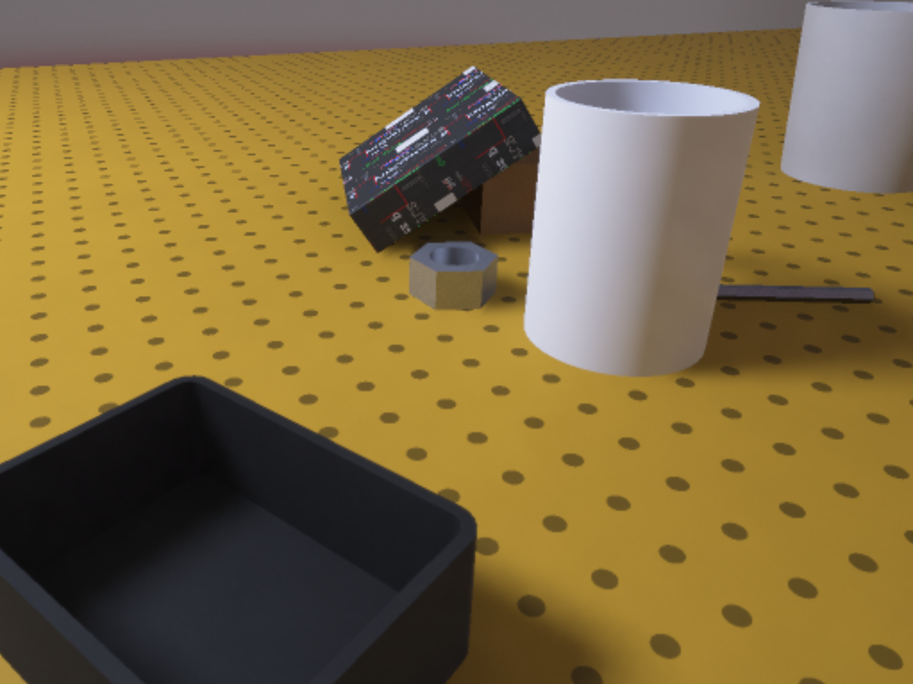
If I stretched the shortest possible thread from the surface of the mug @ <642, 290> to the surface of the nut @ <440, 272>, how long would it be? 1.8cm
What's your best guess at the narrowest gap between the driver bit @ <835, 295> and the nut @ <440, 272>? 7.5cm
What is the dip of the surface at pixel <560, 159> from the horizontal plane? 90 degrees
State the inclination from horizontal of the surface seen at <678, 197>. 90 degrees
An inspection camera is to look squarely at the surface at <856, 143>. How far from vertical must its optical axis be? 86 degrees
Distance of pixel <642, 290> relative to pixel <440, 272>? 8.1cm
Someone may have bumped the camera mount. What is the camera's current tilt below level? 28 degrees
